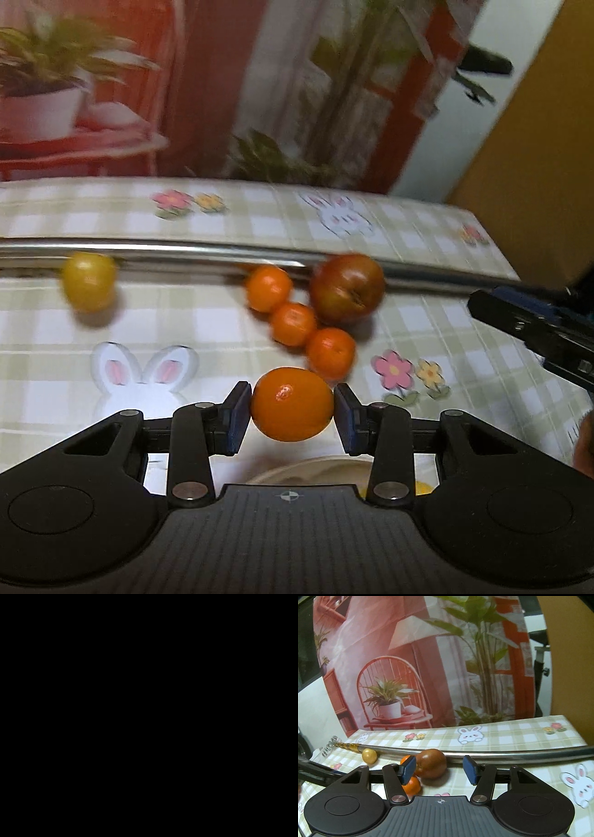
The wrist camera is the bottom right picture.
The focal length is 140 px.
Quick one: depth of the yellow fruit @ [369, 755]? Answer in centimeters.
approx. 35.1 cm
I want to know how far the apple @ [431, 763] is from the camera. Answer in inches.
approx. 9.8 in
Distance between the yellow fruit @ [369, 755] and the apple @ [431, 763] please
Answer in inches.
approx. 8.3 in
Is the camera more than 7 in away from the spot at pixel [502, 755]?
yes
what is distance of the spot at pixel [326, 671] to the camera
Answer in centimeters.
approx. 65.8 cm
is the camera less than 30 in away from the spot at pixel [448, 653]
yes
